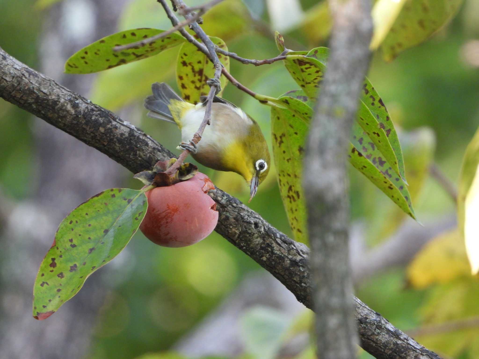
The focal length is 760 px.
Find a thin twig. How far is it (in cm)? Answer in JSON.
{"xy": [202, 126], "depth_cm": 42.6}
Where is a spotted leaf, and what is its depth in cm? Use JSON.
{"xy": [291, 163], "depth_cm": 52.8}
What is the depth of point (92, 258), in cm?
42.5
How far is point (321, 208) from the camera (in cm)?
30.1
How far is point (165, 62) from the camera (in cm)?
67.7
